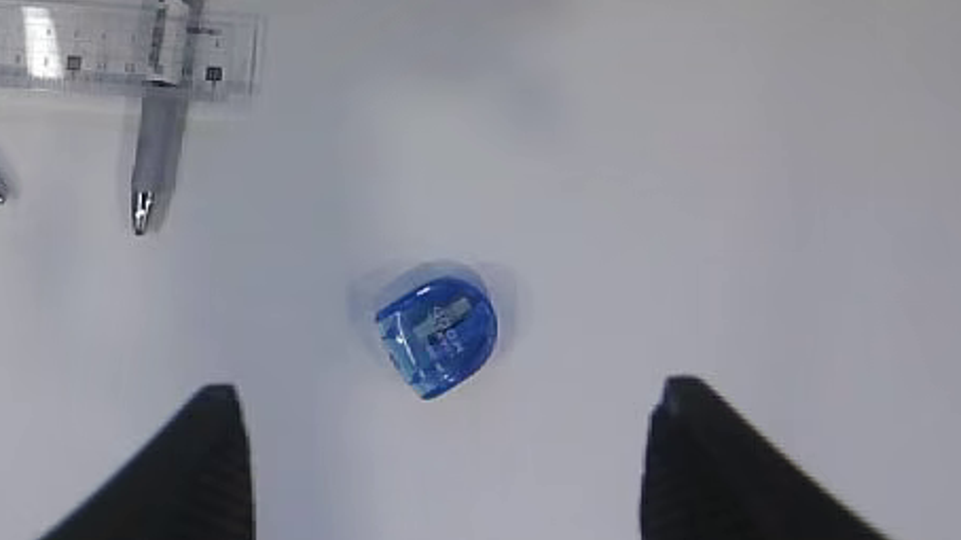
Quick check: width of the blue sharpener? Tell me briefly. Just about 4.1 cm.
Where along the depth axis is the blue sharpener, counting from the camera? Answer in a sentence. It's 36.3 cm away.
